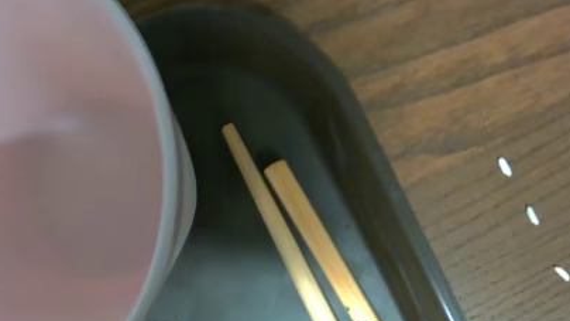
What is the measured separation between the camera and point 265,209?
14.3 centimetres

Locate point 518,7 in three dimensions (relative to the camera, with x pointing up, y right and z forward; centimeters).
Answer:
(5.1, 7.8, 15.9)

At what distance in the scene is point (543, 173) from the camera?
0.519ft

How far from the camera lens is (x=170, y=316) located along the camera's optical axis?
0.470ft

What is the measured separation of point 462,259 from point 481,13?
0.271 ft

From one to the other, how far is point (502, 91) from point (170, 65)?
0.362 feet

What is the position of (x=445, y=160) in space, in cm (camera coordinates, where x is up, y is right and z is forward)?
(0.0, 5.3, 15.5)

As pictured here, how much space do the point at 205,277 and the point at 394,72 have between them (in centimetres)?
9.1

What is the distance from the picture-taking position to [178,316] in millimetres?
143

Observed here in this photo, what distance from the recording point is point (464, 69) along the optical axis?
0.157 meters

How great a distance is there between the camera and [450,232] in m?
0.155

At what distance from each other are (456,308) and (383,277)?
0.094 feet

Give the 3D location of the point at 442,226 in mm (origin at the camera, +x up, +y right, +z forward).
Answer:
(-22, 53, 155)

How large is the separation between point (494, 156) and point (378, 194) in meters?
0.042

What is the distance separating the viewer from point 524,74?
0.159m

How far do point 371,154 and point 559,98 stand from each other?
68mm

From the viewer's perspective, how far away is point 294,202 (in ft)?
0.470

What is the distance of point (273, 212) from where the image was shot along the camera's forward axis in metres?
0.143
